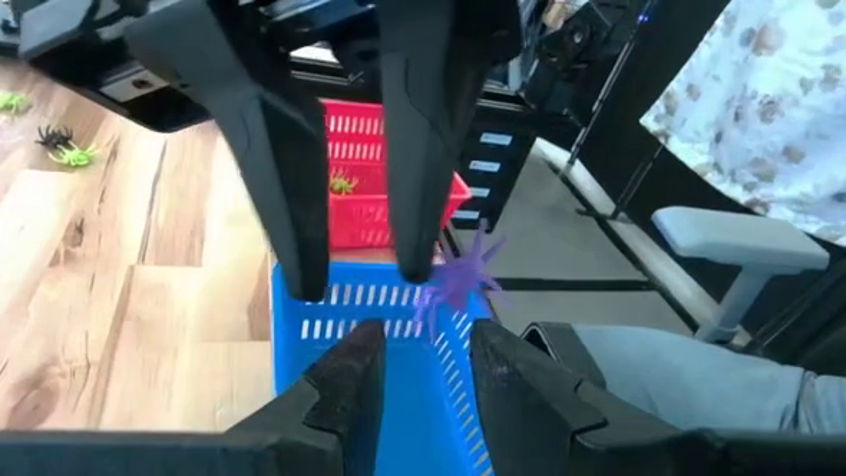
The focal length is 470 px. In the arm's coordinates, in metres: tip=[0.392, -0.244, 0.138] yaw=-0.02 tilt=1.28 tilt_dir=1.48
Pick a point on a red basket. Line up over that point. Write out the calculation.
Red basket: at (360, 227)
Where the gripper would land: below the image
Offset right in the image ≈ -0.008 m
Offset up in the image ≈ 0.210 m
Image right, in the arm's axes = (cos(yaw), sin(yaw)) = (cos(-0.02), sin(-0.02)) = (1.000, -0.020)
Image up, in the arm's axes = (-sin(yaw), cos(yaw)) = (0.020, 1.000)
Move = offset right * image right + offset up * image up = -0.008 * (1.000, -0.020) + 0.210 * (0.020, 1.000) = (-0.004, 0.210) m
New position = tip + move = (0.392, -0.244) + (-0.004, 0.210) = (0.388, -0.034) m
Length of the move = sqrt((-0.004)^2 + 0.210^2) = 0.210 m
Lined up before the move (within 0.02 m)? 0.210 >= 0.02, so no
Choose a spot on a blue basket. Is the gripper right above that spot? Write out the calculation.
Blue basket: at (433, 470)
Where the gripper would land: below the image
Offset right in the image ≈ 0.045 m
Offset up in the image ≈ 0.050 m
Image right, in the arm's axes = (cos(yaw), sin(yaw)) = (cos(-0.02), sin(-0.02)) = (1.000, -0.020)
Image up, in the arm's axes = (-sin(yaw), cos(yaw)) = (0.020, 1.000)
Move = offset right * image right + offset up * image up = 0.045 * (1.000, -0.020) + 0.050 * (0.020, 1.000) = (0.046, 0.049) m
New position = tip + move = (0.392, -0.244) + (0.046, 0.049) = (0.438, -0.195) m
Length of the move = sqrt(0.046^2 + 0.049^2) = 0.067 m
Lined up (within 0.02 m)? 0.067 >= 0.02, so no
